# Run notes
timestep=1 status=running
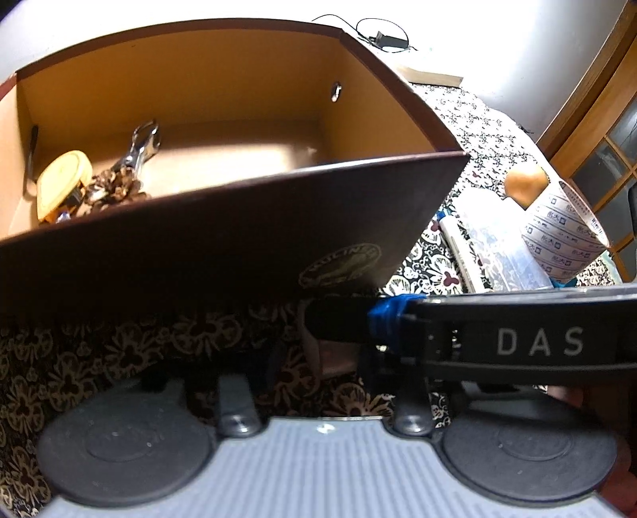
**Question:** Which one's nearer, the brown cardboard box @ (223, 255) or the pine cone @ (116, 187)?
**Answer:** the brown cardboard box

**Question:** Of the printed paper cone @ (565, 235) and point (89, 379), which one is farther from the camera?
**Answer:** the printed paper cone @ (565, 235)

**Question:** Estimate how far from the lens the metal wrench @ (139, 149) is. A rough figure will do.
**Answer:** 193 millimeters

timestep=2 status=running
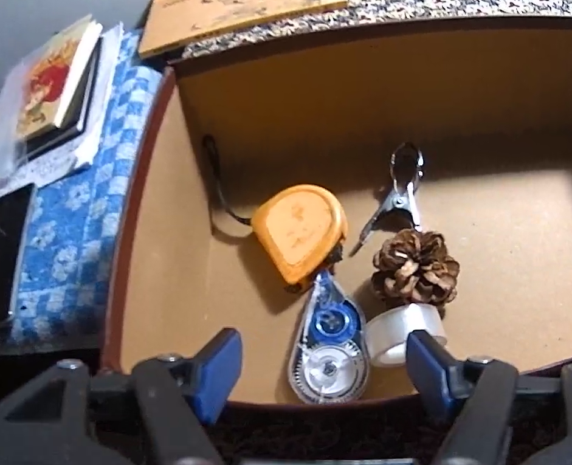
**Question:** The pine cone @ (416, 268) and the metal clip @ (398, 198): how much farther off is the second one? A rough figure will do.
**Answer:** 56 millimeters

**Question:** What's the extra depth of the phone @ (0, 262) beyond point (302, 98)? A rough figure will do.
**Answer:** 76 millimeters

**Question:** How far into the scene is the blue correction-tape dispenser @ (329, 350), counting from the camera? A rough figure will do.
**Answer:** 252 millimeters

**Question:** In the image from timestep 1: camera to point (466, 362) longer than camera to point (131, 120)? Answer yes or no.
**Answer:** no

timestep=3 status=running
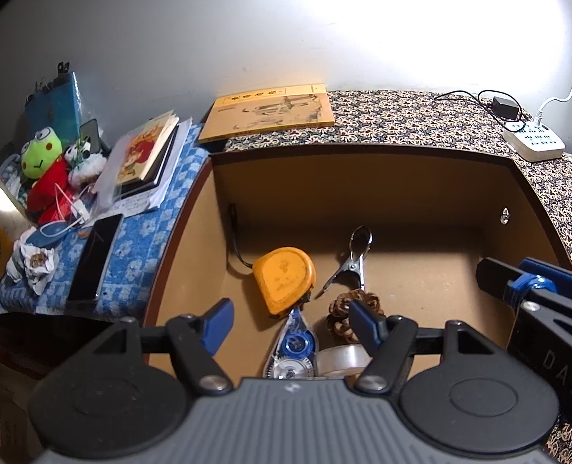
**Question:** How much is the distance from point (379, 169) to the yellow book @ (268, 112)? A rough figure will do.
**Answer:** 323 millimeters

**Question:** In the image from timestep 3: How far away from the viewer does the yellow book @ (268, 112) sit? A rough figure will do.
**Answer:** 487 millimeters

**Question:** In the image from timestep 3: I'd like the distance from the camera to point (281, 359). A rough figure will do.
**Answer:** 217 millimeters

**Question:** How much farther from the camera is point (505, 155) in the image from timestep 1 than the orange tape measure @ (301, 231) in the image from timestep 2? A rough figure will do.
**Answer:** 80 millimeters

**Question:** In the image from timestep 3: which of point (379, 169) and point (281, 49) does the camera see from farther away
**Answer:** point (281, 49)

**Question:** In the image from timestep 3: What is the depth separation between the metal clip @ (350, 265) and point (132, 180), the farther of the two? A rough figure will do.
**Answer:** 169 millimeters

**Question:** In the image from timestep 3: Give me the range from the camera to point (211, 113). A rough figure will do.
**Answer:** 524 millimeters

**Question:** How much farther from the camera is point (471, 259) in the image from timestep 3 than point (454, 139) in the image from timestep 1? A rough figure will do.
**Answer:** 145 millimeters

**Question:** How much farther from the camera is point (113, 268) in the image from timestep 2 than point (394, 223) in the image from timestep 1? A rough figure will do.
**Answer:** 72 millimeters

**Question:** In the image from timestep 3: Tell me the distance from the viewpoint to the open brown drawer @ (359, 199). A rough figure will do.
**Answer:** 274 millimeters

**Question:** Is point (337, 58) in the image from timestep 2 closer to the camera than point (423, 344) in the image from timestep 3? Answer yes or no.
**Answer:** no

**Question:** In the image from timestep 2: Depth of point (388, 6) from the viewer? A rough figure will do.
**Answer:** 453 millimeters

